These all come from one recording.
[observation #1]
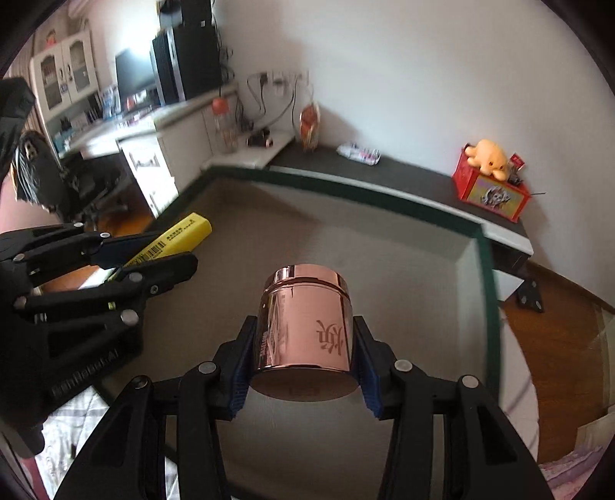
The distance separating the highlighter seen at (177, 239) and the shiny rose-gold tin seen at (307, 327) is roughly 0.096m.
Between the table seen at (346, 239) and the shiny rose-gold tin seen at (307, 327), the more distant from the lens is the table.
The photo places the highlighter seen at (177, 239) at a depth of 0.128m.
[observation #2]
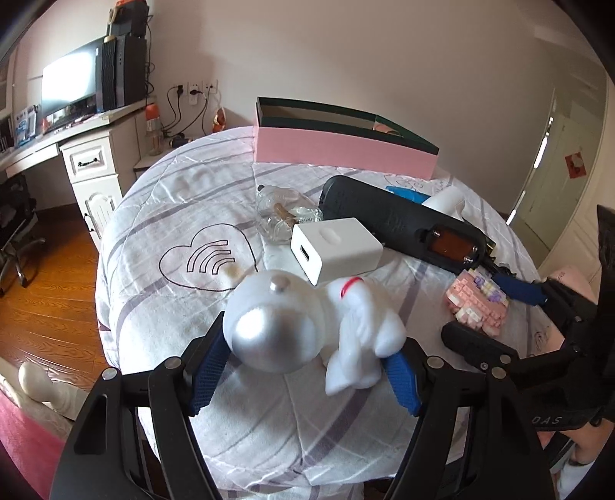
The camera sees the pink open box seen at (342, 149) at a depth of 0.288m.
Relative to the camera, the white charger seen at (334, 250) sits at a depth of 0.139m.
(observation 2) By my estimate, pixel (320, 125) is 0.262m from the camera.
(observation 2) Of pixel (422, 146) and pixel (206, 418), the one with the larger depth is pixel (422, 146).
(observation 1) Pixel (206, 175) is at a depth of 0.221m.
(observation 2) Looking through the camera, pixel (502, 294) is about 0.129m away.
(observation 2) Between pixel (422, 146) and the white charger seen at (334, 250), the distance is 0.283m.
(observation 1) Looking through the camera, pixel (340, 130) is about 0.974m away.
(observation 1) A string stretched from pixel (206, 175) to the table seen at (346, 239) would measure 0.159m.
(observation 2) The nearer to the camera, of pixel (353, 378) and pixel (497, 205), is pixel (353, 378).
